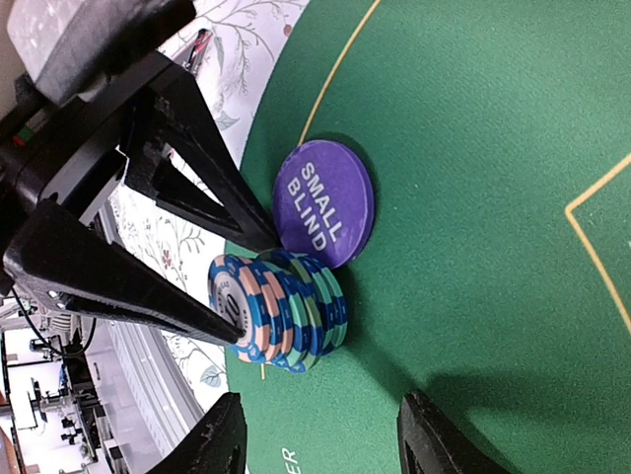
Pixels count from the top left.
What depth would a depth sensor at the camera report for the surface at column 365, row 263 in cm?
roughly 11.0 centimetres
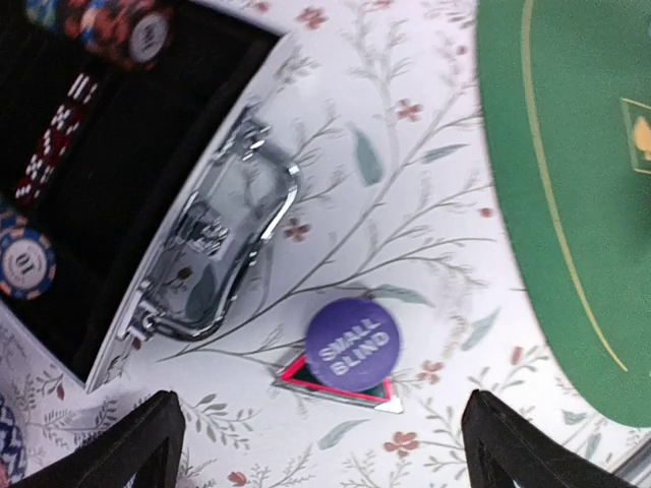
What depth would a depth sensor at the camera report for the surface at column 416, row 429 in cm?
roughly 16.9 centimetres
